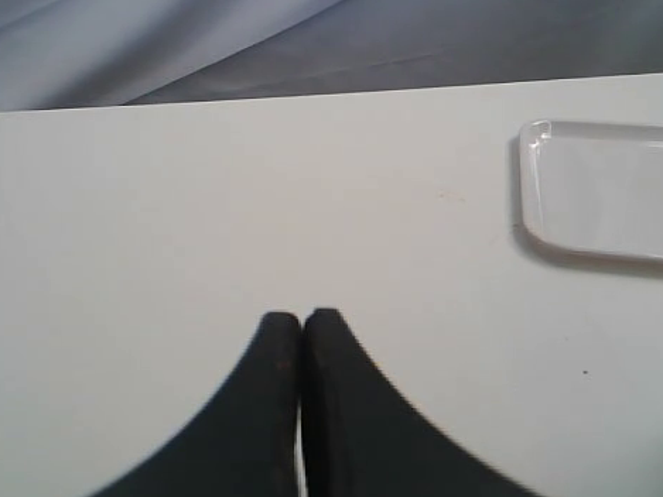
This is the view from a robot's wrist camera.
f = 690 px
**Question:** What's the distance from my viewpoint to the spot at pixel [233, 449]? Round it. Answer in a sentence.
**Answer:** The depth is 8 centimeters.

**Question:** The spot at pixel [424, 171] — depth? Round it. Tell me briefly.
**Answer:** Looks like 54 centimeters.

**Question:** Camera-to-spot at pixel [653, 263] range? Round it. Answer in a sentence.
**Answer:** The depth is 44 centimeters.

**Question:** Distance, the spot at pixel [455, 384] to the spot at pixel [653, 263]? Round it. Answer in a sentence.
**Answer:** It's about 17 centimeters.

